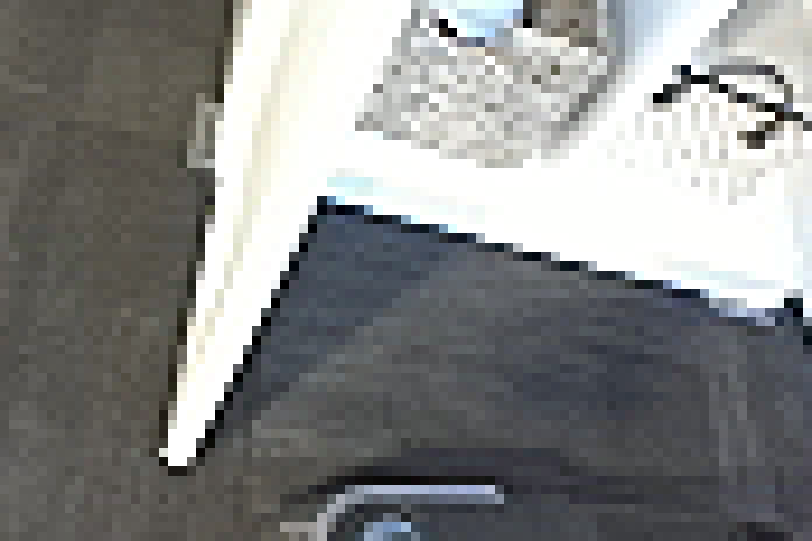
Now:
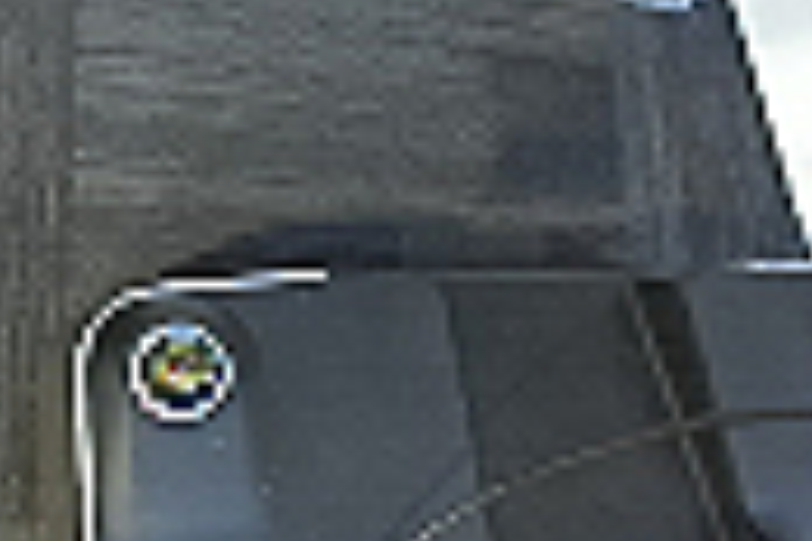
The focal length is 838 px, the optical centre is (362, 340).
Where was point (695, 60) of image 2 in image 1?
[774, 363]
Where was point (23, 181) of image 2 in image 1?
[213, 428]
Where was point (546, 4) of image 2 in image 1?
[642, 310]
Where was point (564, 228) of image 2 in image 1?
[664, 501]
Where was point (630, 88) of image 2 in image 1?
[715, 380]
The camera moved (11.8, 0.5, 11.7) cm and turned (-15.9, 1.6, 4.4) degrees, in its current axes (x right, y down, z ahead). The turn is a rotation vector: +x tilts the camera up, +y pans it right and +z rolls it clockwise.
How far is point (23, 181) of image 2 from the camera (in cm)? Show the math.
Match in image 1: (213, 428)
Lens distortion: small
Corrected for the turn = (213, 428) rotated by (15.9, -1.6, -4.4) degrees = (186, 206)
Disparity in x = 186 - 23 = 163 px
Pixels from centre = 186 - 362 = -176 px
Depth = (focal length × move right - pixels from centre × move ahead) / disparity = (838 × 11.8 - (-176) × 11.7) / 163 = (9888.4 - (-2059.2)) / 163 = 11947.6 / 163 = 73.3 cm
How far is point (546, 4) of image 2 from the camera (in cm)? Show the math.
Match in image 1: (642, 310)
Lens distortion: small
Corrected for the turn = (642, 310) rotated by (15.9, -1.6, -4.4) degrees = (618, 48)
Disparity in x = 618 - 546 = 72 px
Pixels from centre = 618 - 362 = 256 px
Depth = (focal length × move right - pixels from centre × move ahead) / disparity = (838 × 11.8 - 256 × 11.7) / 72 = (9888.4 - 2995.2) / 72 = 6893.2 / 72 = 95.7 cm
